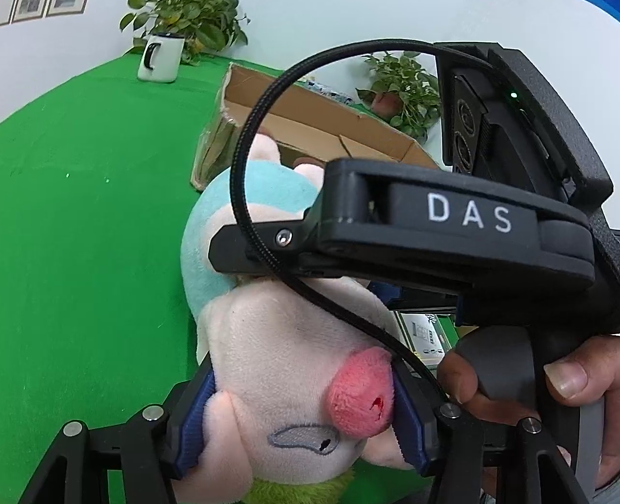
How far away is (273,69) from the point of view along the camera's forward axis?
112.9cm

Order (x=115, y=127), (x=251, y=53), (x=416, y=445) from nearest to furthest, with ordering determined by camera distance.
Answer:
(x=416, y=445) → (x=115, y=127) → (x=251, y=53)

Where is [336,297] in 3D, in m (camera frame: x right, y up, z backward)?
(0.009, -0.016, -0.102)

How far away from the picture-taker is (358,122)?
0.634 meters

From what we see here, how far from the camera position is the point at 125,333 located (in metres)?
0.164

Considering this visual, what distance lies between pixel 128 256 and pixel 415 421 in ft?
0.748

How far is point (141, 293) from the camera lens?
0.628ft

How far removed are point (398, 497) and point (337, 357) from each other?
169 millimetres

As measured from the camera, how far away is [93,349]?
0.475ft

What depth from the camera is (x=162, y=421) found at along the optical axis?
0.067 m

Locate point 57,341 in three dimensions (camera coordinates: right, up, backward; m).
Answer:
(-0.165, -0.055, -0.133)

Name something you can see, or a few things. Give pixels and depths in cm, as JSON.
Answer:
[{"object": "green table", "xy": [51, 239], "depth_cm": 17.7}, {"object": "white mug", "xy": [160, 57], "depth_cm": 46.2}, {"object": "plush pig", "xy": [283, 365], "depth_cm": 8.9}]

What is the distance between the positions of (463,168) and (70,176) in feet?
1.132

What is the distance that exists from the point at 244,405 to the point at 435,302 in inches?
3.77

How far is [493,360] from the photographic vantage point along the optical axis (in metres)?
0.097

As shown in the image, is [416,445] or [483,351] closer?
[416,445]

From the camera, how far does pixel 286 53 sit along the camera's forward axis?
109.4cm
